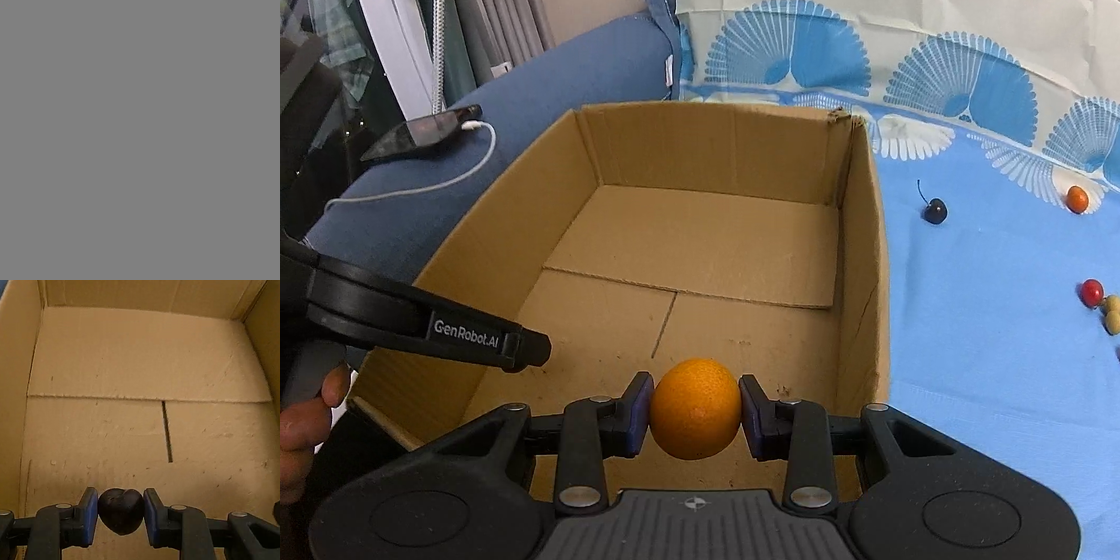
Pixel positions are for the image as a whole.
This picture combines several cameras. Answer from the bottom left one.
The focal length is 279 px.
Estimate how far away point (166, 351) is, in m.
0.306
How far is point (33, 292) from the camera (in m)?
0.262
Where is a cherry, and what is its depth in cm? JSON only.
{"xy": [121, 511], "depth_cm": 13.9}
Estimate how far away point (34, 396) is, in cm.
26.4
